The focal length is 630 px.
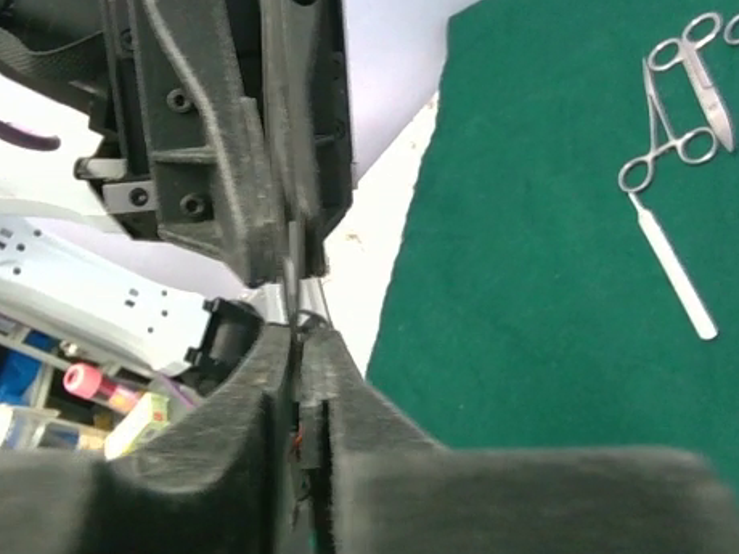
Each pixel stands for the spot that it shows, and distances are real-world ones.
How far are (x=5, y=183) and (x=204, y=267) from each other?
508mm

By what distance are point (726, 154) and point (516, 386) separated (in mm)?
196

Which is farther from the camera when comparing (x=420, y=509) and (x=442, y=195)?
(x=442, y=195)

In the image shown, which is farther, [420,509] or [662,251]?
[662,251]

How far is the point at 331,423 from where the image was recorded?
8.8cm

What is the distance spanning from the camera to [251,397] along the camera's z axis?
97mm

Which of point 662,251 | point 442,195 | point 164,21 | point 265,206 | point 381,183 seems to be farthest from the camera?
point 381,183

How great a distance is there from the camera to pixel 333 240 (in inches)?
29.63

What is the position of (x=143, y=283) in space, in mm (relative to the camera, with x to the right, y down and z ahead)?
(-188, 5, 515)

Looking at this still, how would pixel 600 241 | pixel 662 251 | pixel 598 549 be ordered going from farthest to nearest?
pixel 600 241 > pixel 662 251 > pixel 598 549

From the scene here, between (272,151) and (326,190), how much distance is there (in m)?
0.060

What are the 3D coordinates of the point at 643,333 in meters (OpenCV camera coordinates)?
(0.163, 0.033, 0.387)

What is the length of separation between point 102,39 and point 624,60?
41.7 cm

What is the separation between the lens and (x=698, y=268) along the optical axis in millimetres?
380

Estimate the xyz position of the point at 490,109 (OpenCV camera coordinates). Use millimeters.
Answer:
(116, -161, 611)

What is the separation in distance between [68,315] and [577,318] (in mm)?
373

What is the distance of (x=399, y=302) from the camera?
581mm

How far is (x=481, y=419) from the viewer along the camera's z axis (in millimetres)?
448

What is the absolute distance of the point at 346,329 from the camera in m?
0.641

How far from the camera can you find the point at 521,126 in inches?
22.23

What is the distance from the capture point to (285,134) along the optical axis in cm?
13.6

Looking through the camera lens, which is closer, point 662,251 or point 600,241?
point 662,251
